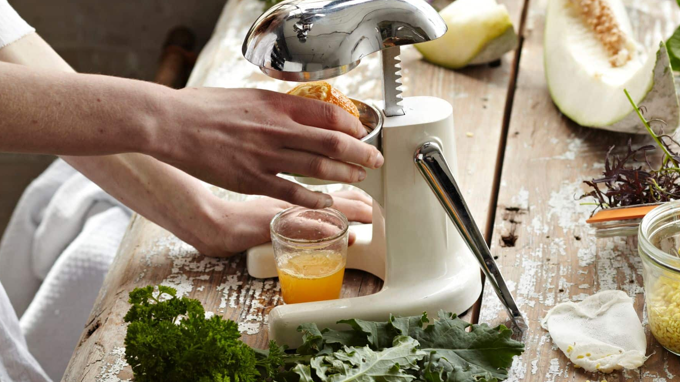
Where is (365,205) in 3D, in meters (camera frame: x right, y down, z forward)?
(0.03, 0.02, 1.15)

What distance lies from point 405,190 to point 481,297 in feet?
0.62

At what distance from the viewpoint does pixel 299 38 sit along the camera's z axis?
0.82 m

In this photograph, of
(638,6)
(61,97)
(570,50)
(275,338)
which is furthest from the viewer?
(638,6)

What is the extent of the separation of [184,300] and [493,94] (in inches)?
34.0

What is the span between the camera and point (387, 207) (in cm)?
95

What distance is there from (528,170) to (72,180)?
984 millimetres

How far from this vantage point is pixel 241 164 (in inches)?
33.9

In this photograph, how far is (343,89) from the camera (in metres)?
1.58

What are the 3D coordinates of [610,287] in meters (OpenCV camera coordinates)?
(0.33, 0.12, 1.03)

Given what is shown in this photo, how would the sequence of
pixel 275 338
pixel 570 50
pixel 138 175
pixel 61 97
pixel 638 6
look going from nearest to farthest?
1. pixel 61 97
2. pixel 275 338
3. pixel 138 175
4. pixel 570 50
5. pixel 638 6

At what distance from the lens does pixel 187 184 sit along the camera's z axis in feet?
3.65

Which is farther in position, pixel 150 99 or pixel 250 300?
pixel 250 300

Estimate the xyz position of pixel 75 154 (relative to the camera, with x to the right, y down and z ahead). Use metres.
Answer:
(-0.26, -0.04, 0.80)

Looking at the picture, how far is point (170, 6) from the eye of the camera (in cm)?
279

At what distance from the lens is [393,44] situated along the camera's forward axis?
0.87m

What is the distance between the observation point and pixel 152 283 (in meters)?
1.08

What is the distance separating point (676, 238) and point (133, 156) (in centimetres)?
68

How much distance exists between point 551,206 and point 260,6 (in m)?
0.96

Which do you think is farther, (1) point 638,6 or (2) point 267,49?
(1) point 638,6

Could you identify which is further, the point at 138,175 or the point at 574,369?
the point at 138,175

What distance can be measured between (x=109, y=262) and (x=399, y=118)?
814 mm

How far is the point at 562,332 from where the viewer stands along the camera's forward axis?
94 cm
